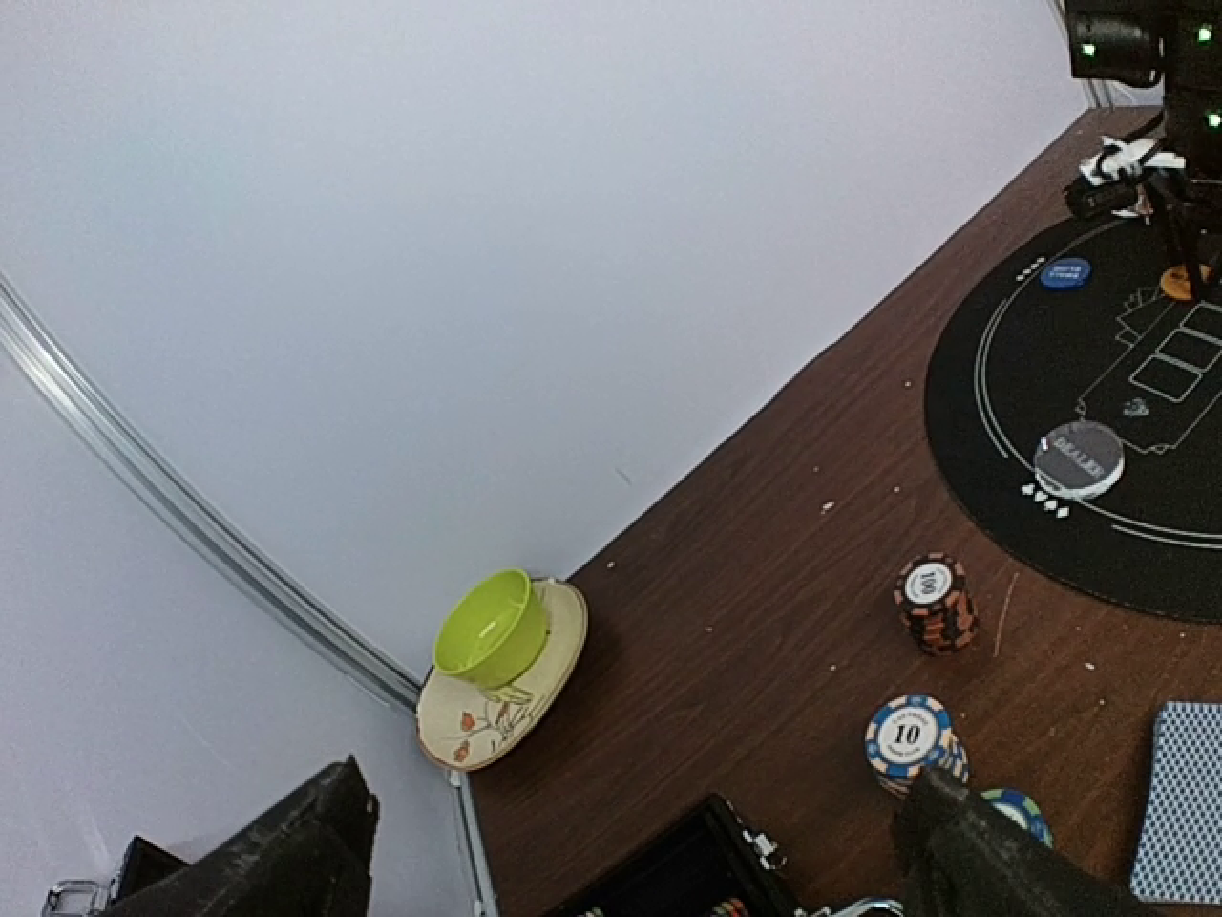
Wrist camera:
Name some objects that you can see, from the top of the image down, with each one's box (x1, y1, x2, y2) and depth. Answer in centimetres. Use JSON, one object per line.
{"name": "black round poker mat", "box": [926, 218, 1222, 621], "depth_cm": 41.7}
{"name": "blue round button", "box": [1041, 258, 1092, 290], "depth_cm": 45.6}
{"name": "poker chip stack", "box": [894, 552, 980, 655], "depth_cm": 30.1}
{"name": "green bowl", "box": [433, 569, 546, 690], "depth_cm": 55.9}
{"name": "cream floral plate", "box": [416, 579, 588, 772], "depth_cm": 51.7}
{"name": "poker chip stack", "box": [865, 695, 970, 799], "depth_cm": 24.9}

